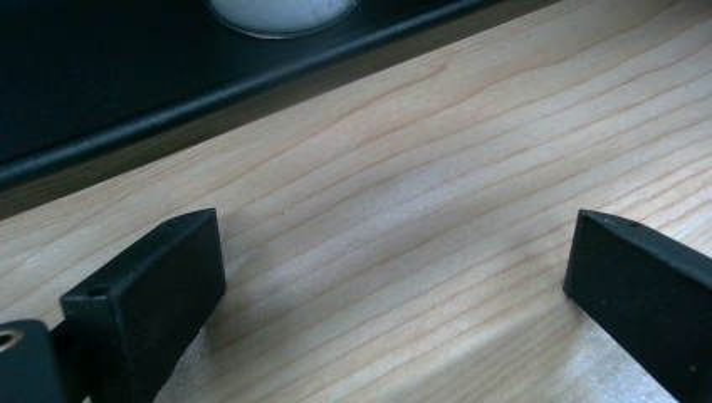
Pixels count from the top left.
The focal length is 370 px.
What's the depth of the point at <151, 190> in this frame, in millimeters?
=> 91 mm
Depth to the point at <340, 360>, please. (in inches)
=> 3.0 in
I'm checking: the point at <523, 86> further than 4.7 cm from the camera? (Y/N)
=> Y
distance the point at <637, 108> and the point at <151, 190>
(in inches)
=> 5.2 in
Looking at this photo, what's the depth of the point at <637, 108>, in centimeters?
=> 10.2 cm
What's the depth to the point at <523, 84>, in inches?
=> 4.2 in
